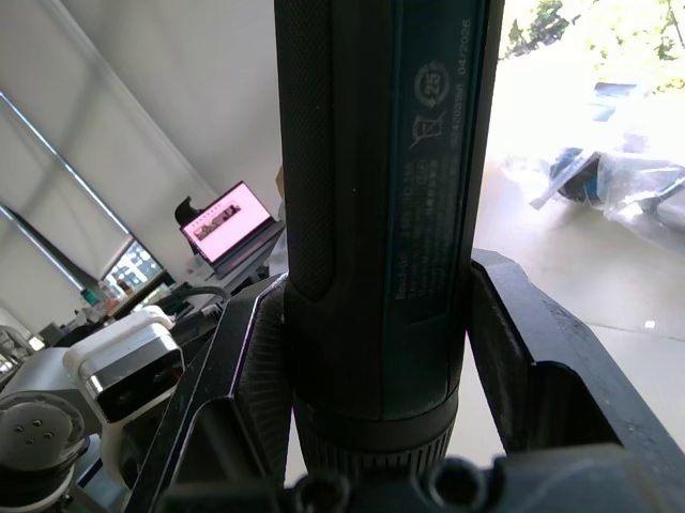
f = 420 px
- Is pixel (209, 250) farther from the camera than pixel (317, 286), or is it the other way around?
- I think pixel (209, 250).
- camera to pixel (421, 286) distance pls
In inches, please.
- Roughly 2.8 inches from the viewpoint.
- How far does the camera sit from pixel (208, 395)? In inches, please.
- It's roughly 2.4 inches from the lens.
